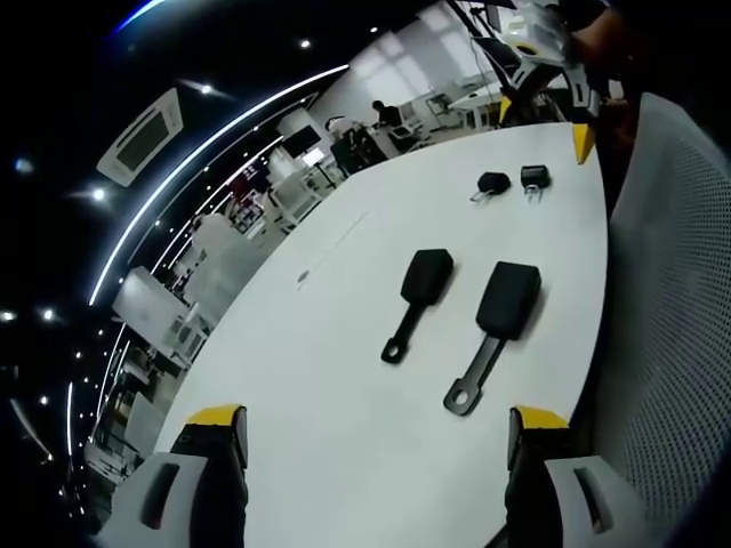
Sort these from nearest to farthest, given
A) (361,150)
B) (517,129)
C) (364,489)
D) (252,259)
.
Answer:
(364,489) → (517,129) → (252,259) → (361,150)

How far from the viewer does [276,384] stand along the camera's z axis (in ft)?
1.223

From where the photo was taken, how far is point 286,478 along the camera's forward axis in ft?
0.746

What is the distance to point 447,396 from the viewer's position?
0.655 feet

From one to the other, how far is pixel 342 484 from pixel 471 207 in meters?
0.440

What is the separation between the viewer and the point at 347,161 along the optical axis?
9.129 ft

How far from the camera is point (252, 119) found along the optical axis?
4162 millimetres

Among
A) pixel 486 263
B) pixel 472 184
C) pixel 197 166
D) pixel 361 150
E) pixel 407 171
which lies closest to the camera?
pixel 486 263

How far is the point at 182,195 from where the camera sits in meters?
4.347

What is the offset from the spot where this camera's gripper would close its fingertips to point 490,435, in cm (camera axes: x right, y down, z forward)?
(8.7, 5.6, 4.0)

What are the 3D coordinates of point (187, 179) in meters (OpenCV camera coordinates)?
(-4.608, -2.769, 4.031)

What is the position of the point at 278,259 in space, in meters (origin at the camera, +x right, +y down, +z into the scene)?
(-0.415, -0.142, 0.943)

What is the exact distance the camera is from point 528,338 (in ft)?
0.621

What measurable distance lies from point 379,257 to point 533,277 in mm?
292

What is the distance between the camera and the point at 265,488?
0.229 m

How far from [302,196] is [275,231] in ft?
1.909

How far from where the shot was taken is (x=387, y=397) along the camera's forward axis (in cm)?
24.0

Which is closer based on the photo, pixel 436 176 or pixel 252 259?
pixel 436 176

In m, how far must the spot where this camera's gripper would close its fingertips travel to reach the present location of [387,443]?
0.122

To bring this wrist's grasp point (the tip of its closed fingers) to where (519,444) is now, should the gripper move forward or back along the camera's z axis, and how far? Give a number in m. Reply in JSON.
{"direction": "back", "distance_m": 0.051}

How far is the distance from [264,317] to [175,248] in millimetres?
6566

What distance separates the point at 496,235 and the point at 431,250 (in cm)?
9.6

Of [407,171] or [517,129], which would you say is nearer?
[517,129]

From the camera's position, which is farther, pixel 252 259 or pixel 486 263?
pixel 252 259

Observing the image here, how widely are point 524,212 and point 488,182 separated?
0.343 feet

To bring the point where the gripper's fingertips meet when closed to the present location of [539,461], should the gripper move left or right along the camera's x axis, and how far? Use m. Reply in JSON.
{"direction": "right", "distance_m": 0.048}

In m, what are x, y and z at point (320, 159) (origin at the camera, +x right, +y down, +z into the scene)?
(-1.015, -2.377, 3.720)
